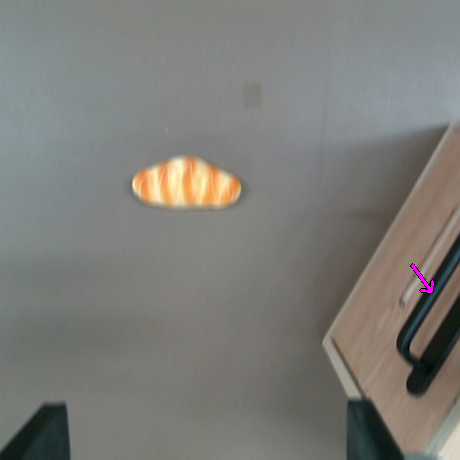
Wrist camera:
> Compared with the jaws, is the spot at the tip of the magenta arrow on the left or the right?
Right.
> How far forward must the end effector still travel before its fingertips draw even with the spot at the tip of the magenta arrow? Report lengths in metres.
About 0.229 metres.
